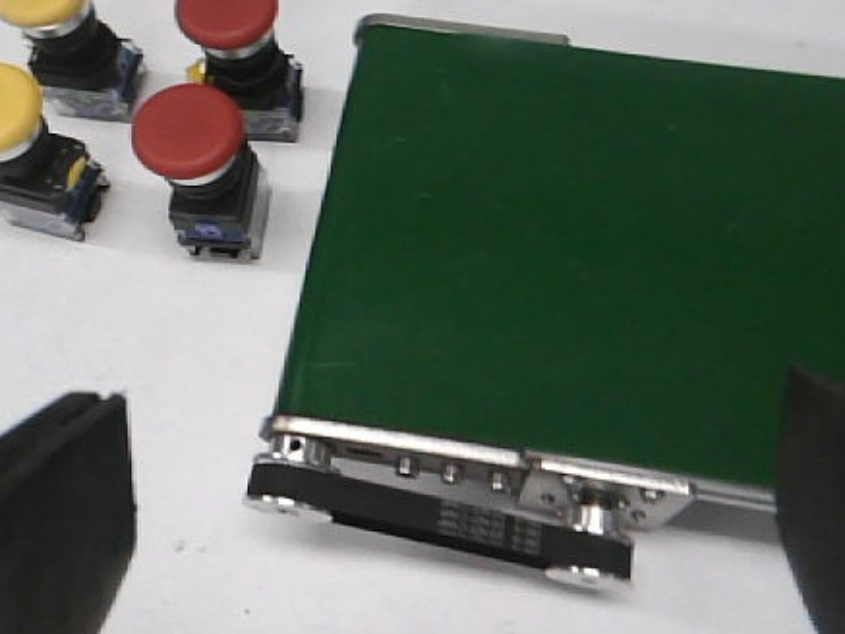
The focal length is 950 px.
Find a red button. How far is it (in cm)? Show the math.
Location: (227, 2)
Edge pixels: (176, 7), (277, 7)
Size in the image = 277 - 176 = 101 px
Actual size ≈ 3.7 cm
Depth = focal length * actual size / size in the image = 950 * 3.7 / 101 = 34.8 cm
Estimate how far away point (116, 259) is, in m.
0.39
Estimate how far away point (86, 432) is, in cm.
9.9
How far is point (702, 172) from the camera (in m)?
0.33
